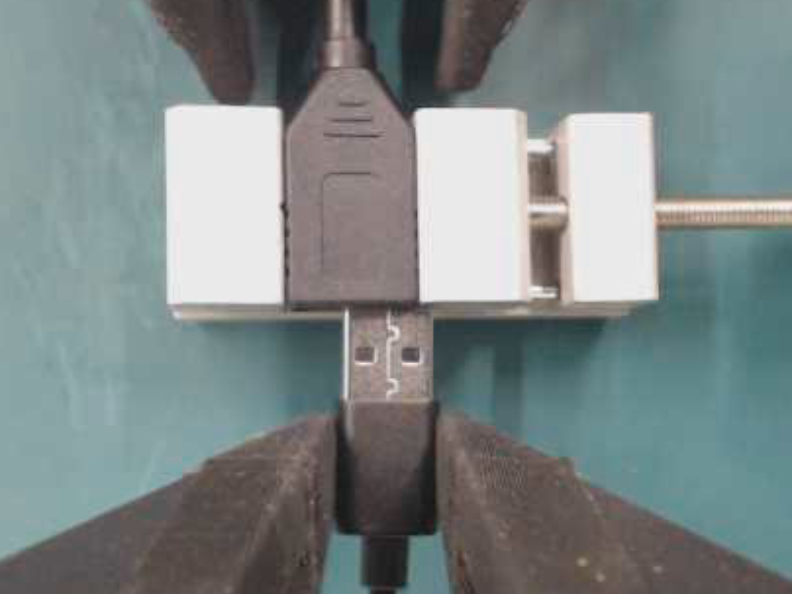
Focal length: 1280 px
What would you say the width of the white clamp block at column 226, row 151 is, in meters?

0.013 m

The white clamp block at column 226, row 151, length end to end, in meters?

0.024 m

